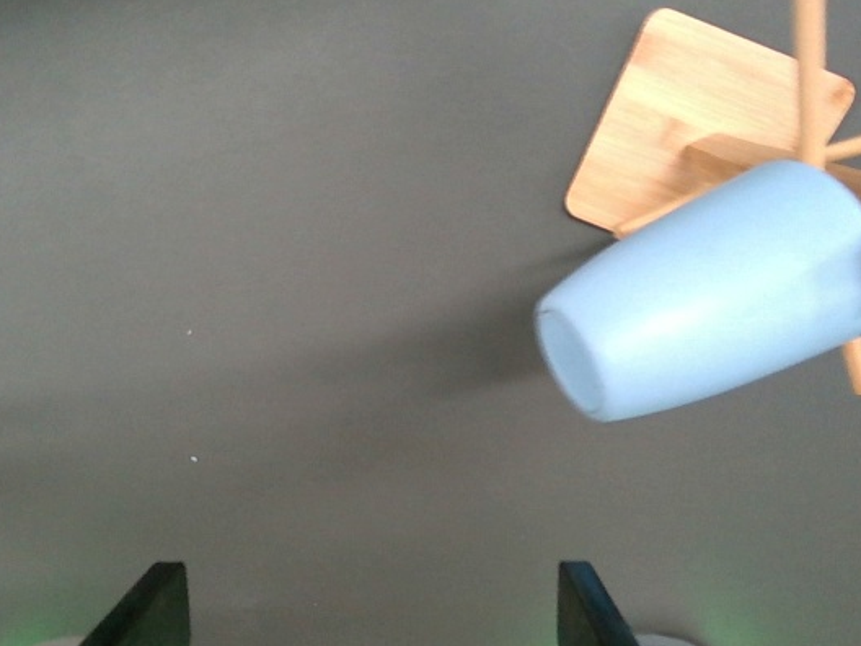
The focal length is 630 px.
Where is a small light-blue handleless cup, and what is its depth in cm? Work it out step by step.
Position in the image: (759, 276)
Endpoints: (670, 212), (753, 378)
Span in pixels = sqrt((753 - 670)^2 + (378 - 212)^2) = 186 px
True span: about 6.9 cm
Distance = focal length * true span / span in pixels = 630 * 6.9 / 186 = 23.4 cm
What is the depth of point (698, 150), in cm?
44.3
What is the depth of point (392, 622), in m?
0.726
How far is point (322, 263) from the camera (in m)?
0.582
